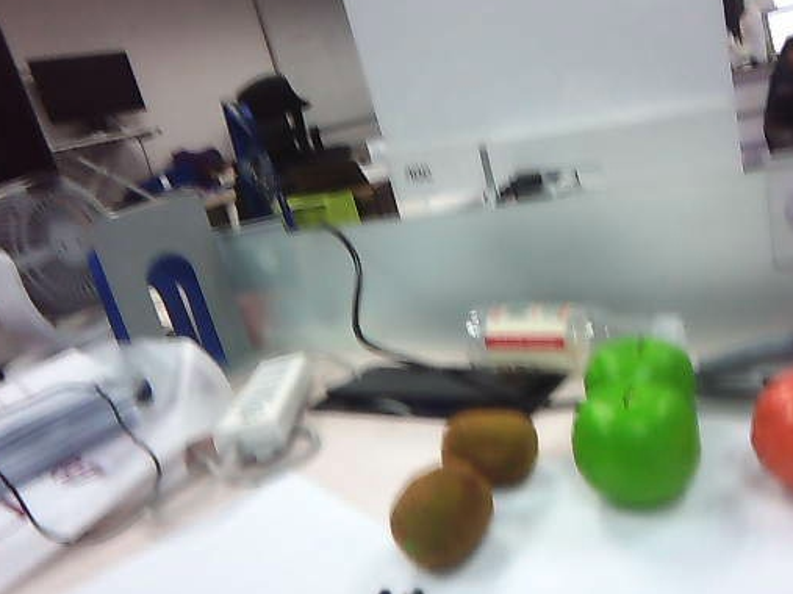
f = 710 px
> Trimming one side off the image so that the power strip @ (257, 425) is cut out, which side goes, the right or left?
Left
> If this photo were mirrored by mistake, on which side of the brown fuzzy kiwi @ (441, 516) would the power strip appear, left or right?
Right
